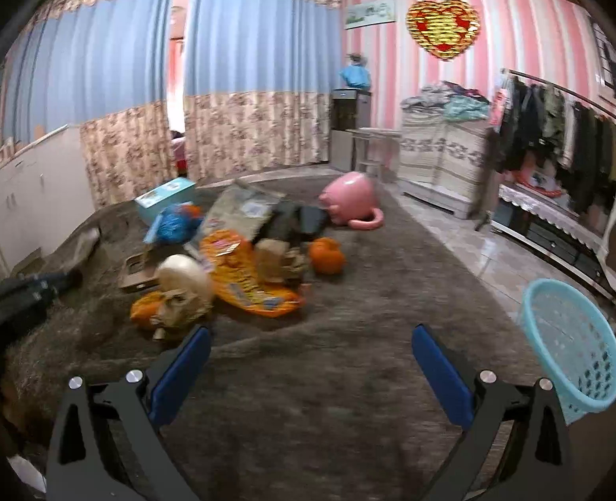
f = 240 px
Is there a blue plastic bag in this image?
yep
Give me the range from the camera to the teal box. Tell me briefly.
Approximately 37.9 centimetres.
